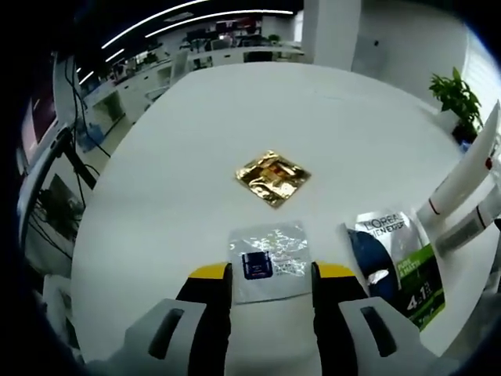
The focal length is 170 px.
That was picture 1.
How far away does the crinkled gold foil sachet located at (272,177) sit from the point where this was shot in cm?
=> 18.5 centimeters
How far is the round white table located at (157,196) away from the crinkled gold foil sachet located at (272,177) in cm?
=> 14.2 centimeters
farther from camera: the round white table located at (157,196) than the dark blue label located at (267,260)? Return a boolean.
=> True
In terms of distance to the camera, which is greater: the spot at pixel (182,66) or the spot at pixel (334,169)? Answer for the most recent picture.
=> The spot at pixel (182,66)
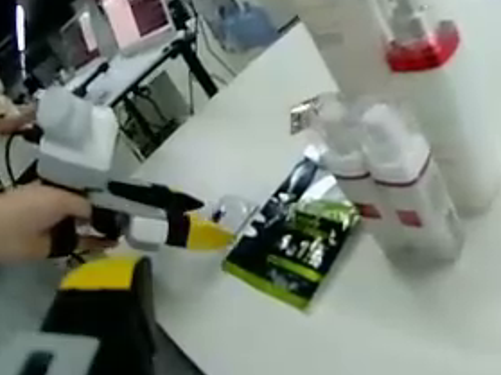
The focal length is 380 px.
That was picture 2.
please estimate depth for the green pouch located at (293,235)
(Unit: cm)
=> 31.8 centimeters
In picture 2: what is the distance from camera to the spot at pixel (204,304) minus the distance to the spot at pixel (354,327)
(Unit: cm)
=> 10.0 centimeters
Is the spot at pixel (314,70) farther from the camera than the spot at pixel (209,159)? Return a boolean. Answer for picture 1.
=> True
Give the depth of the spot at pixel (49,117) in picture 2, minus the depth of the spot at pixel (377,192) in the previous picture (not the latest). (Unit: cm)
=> 9.4 centimeters
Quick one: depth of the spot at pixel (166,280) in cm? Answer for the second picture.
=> 38.6 centimeters
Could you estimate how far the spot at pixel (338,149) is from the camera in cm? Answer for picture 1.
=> 21.8 centimeters
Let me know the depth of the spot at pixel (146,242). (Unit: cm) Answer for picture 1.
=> 13.3 centimeters
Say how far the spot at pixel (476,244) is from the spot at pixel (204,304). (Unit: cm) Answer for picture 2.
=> 22.9 centimeters
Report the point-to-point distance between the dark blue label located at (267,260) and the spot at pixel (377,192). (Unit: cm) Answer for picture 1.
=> 15.4 centimeters
